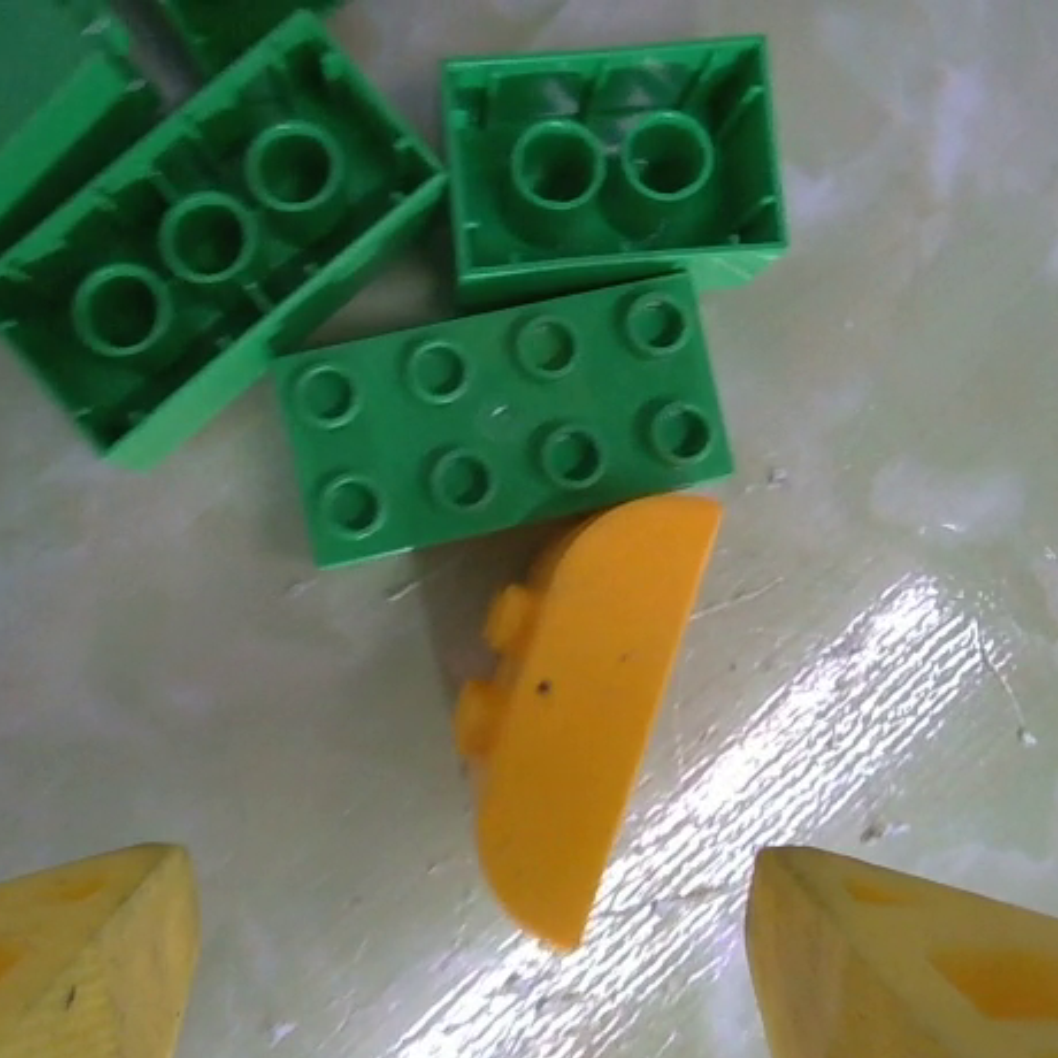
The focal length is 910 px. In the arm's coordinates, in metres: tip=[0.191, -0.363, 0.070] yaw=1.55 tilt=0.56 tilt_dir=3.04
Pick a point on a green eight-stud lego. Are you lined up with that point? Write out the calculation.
Green eight-stud lego: pixel (507, 449)
Spot straight below the gripper: (461, 779)
Error right in the image ≈ 0.006 m
Error up in the image ≈ 0.046 m
Image right, in the arm's axes = (cos(yaw), sin(yaw)) = (cos(1.55), sin(1.55)) = (0.021, 1.000)
Image up, in the arm's axes = (-sin(yaw), cos(yaw)) = (-1.000, 0.021)
Move = error right · image right + error up · image up = 0.006 · (0.021, 1.000) + 0.046 · (-1.000, 0.021) = (-0.046, 0.007) m
Goal = tip + move = (0.191, -0.363) + (-0.046, 0.007) = (0.145, -0.356) m
Distance to move = √((-0.046)² + 0.007²) = 0.047 m
Lined up (within 0.02 m)? 0.047 ≥ 0.02, so no
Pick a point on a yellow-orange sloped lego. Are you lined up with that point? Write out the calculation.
Yellow-orange sloped lego: pixel (587, 691)
Spot straight below the gripper: (461, 779)
Error right in the image ≈ 0.017 m
Error up in the image ≈ 0.013 m
Image right, in the arm's axes = (cos(yaw), sin(yaw)) = (cos(1.55), sin(1.55)) = (0.021, 1.000)
Image up, in the arm's axes = (-sin(yaw), cos(yaw)) = (-1.000, 0.021)
Move = error right · image right + error up · image up = 0.017 · (0.021, 1.000) + 0.013 · (-1.000, 0.021) = (-0.013, 0.017) m
Goal = tip + move = (0.191, -0.363) + (-0.013, 0.017) = (0.178, -0.346) m
Distance to move = √((-0.013)² + 0.017²) = 0.021 m
Lined up (within 0.02 m)? 0.021 ≥ 0.02, so no
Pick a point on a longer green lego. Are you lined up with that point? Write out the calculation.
Longer green lego: pixel (208, 265)
Spot straight below the gripper: (461, 779)
Error right in the image ≈ -0.038 m
Error up in the image ≈ 0.074 m
Image right, in the arm's axes = (cos(yaw), sin(yaw)) = (cos(1.55), sin(1.55)) = (0.021, 1.000)
Image up, in the arm's axes = (-sin(yaw), cos(yaw)) = (-1.000, 0.021)
Move = error right · image right + error up · image up = -0.038 · (0.021, 1.000) + 0.074 · (-1.000, 0.021) = (-0.075, -0.036) m
Goal = tip + move = (0.191, -0.363) + (-0.075, -0.036) = (0.116, -0.399) m
Distance to move = √((-0.075)² + (-0.036)²) = 0.083 m
Lined up (within 0.02 m)? 0.083 ≥ 0.02, so no
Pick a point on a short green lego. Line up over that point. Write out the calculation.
Short green lego: pixel (610, 173)
Spot straight below the gripper: (461, 779)
Error right in the image ≈ 0.021 m
Error up in the image ≈ 0.088 m
Image right, in the arm's axes = (cos(yaw), sin(yaw)) = (cos(1.55), sin(1.55)) = (0.021, 1.000)
Image up, in the arm's axes = (-sin(yaw), cos(yaw)) = (-1.000, 0.021)
Move = error right · image right + error up · image up = 0.021 · (0.021, 1.000) + 0.088 · (-1.000, 0.021) = (-0.088, 0.023) m
Goal = tip + move = (0.191, -0.363) + (-0.088, 0.023) = (0.103, -0.340) m
Distance to move = √((-0.088)² + 0.023²) = 0.091 m
Lined up already (within 0.02 m)? 0.091 ≥ 0.02, so no
